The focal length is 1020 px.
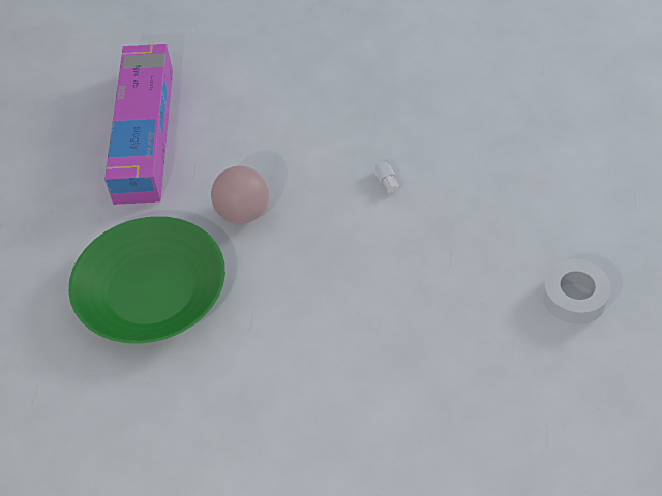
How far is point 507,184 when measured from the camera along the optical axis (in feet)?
3.379

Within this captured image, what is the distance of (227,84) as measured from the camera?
113.7 centimetres

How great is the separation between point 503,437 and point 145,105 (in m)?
0.500

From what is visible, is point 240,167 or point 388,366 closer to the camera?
point 388,366

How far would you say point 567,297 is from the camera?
92.1 cm

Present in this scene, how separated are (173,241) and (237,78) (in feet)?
0.790

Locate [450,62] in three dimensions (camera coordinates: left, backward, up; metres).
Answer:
(-0.133, -1.141, 0.207)

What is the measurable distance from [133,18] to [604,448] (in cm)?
73.2

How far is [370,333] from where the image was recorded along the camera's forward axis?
0.931 meters

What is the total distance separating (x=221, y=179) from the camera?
3.222 feet

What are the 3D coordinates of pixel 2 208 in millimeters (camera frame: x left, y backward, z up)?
(332, -1043, 40)

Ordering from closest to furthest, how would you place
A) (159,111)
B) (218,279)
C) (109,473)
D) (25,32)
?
(109,473) < (218,279) < (159,111) < (25,32)

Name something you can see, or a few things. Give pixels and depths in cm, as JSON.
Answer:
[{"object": "box", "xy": [140, 125], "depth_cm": 104.8}, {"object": "plate", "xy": [147, 279], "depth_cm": 97.5}, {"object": "ball", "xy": [240, 194], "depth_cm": 97.3}, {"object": "plug", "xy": [387, 177], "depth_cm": 102.8}]

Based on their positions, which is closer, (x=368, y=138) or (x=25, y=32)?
(x=368, y=138)

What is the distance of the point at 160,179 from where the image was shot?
1044 millimetres

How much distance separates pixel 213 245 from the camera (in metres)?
0.974

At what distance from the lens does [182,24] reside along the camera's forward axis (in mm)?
1202

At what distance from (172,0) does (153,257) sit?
38.8 cm
